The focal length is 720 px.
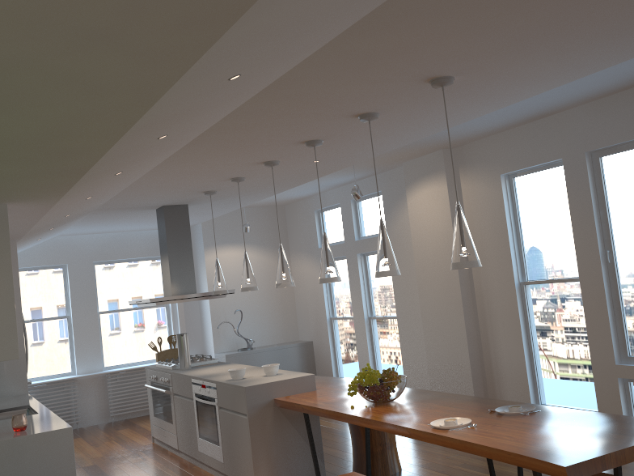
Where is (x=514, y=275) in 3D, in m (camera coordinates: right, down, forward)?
(1.79, 0.34, 6.51)

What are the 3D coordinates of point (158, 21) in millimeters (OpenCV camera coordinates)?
(-410, -558, 1837)

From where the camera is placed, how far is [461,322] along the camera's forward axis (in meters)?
7.01

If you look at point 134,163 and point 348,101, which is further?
point 134,163

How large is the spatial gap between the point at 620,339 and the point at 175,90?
442 centimetres

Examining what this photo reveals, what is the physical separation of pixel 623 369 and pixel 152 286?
21.8 ft

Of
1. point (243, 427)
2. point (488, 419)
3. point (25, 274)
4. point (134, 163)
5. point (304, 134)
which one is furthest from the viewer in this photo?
point (25, 274)

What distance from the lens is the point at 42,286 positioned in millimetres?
9523

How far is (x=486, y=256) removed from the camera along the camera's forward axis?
6.81 meters

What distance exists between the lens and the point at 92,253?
973 centimetres

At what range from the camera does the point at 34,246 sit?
940 cm

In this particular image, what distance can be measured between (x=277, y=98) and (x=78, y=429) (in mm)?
7056

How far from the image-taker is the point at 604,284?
5.65 meters

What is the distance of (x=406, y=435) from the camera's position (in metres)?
4.01

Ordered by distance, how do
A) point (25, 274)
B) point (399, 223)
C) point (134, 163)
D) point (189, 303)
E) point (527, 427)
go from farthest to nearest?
point (189, 303)
point (25, 274)
point (399, 223)
point (134, 163)
point (527, 427)

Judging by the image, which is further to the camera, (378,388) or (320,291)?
(320,291)

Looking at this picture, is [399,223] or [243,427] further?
[399,223]

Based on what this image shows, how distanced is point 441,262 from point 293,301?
369cm

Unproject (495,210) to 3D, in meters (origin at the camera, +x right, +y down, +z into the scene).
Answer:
(1.65, -0.26, 6.65)

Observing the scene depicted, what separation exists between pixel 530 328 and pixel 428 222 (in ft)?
5.01

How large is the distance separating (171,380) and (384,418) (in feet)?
11.1

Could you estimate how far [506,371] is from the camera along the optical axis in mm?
6684

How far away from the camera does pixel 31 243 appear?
8.35m
